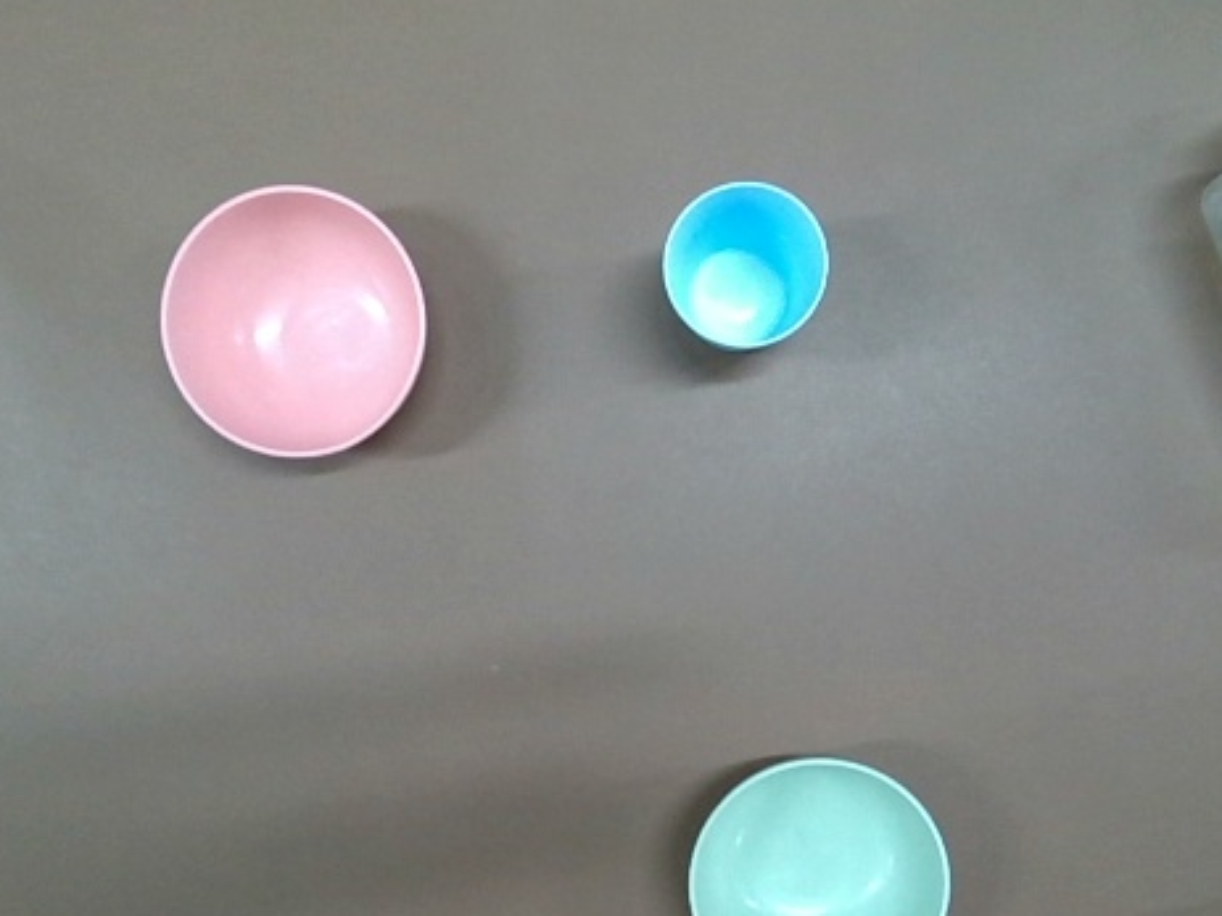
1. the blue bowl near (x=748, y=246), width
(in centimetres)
8.2cm
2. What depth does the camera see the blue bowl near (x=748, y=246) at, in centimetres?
53.9cm
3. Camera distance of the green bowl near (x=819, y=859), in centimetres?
57.6cm
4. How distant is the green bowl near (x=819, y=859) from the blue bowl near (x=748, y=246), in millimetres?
338mm
